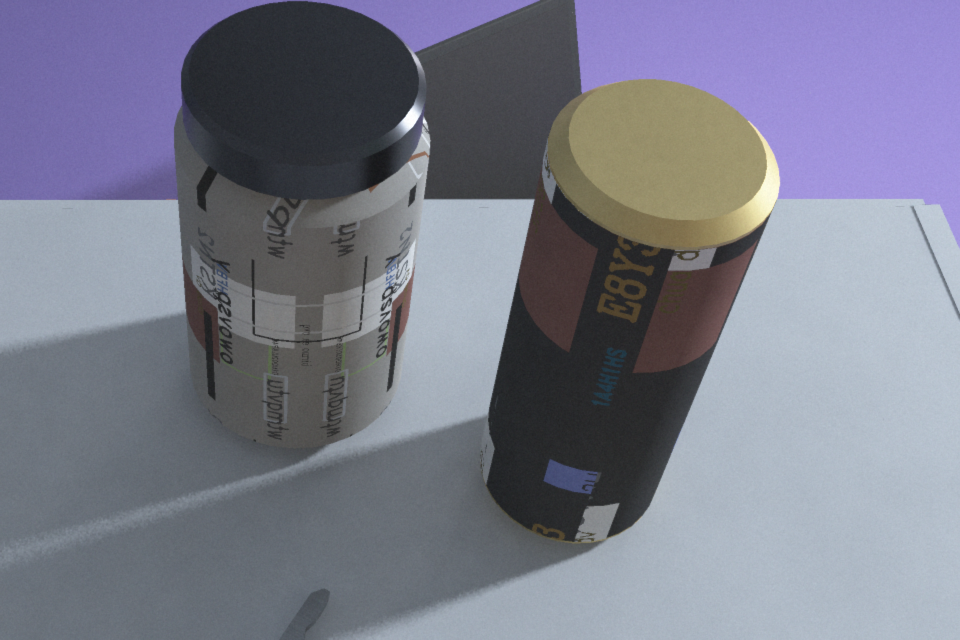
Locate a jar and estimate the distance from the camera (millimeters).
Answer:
(299, 217), 321 millimeters

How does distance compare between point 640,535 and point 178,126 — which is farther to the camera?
point 640,535

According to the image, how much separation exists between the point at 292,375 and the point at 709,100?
133 mm

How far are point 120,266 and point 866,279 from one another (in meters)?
0.251

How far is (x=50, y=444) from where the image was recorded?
39.1 centimetres

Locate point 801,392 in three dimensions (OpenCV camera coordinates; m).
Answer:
(0.103, 0.023, 0.437)

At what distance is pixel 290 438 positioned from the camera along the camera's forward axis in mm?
389

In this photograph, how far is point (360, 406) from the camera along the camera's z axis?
389 mm

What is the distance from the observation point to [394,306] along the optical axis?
36.6cm

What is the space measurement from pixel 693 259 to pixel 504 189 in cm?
95.9

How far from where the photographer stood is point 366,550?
38.2cm

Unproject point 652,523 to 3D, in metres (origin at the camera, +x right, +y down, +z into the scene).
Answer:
(0.051, 0.060, 0.399)

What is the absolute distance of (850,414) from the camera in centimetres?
43.4

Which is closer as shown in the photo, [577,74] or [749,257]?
[749,257]

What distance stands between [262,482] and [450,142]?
0.818 meters

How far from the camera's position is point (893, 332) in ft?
1.503

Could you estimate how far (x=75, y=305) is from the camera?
1.390 feet

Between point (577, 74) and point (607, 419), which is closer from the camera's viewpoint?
point (607, 419)
